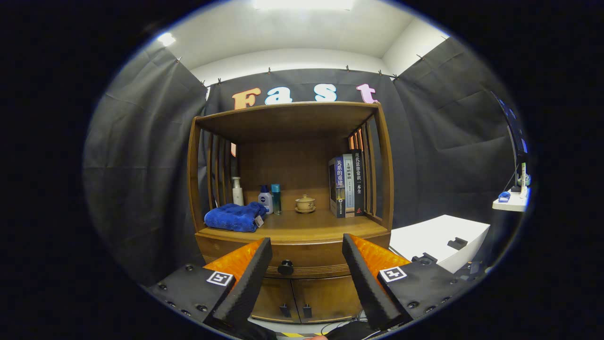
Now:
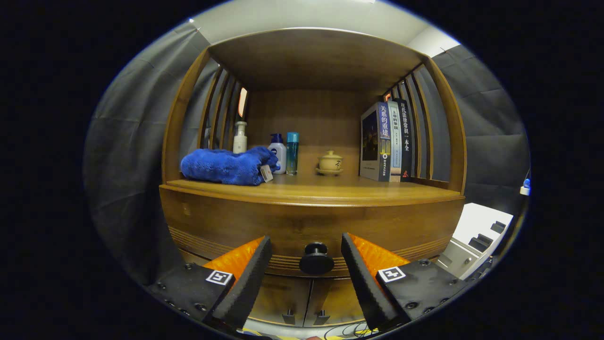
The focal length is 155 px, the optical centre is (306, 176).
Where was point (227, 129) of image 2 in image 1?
[226, 182]
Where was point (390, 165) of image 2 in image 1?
[345, 206]
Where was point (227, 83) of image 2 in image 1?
[219, 145]
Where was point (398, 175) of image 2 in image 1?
[352, 212]
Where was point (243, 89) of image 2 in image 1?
[232, 144]
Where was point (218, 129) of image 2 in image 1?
[220, 183]
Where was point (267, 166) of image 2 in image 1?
[259, 216]
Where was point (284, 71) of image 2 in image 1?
[262, 132]
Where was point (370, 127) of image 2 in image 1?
[332, 175]
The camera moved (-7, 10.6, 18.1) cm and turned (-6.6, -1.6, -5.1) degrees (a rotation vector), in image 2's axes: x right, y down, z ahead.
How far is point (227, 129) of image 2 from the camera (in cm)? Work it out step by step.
Match in image 1: (226, 182)
Lens distortion: too large to triangulate
Depth ≈ 42.0 cm
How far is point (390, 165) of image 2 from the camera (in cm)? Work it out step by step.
Match in image 1: (345, 206)
Lens distortion: too large to triangulate
Depth ≈ 35.7 cm
